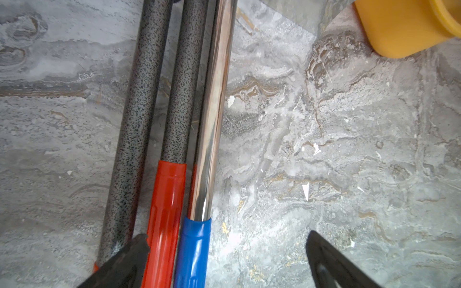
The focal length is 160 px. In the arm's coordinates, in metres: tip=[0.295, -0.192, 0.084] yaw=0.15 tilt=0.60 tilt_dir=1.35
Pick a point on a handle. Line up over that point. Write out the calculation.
Handle: pixel (194, 242)
Spot straight below the gripper: (213, 213)
Error right in the image ≈ -0.016 m
Error up in the image ≈ -0.020 m
Image right, in the arm's axes = (cos(yaw), sin(yaw)) = (cos(0.15), sin(0.15)) = (0.989, 0.149)
Image up, in the arm's axes = (-sin(yaw), cos(yaw)) = (-0.149, 0.989)
Move = error right × image right + error up × image up = -0.016 × (0.989, 0.149) + (-0.020) × (-0.149, 0.989) = (-0.013, -0.022) m
Target = tip + move = (0.295, -0.192) + (-0.013, -0.022) = (0.282, -0.214) m
Distance to move = √((-0.013)² + (-0.022)²) = 0.026 m
Lined up to begin with (within 0.02 m)? 0.026 ≥ 0.02, so no
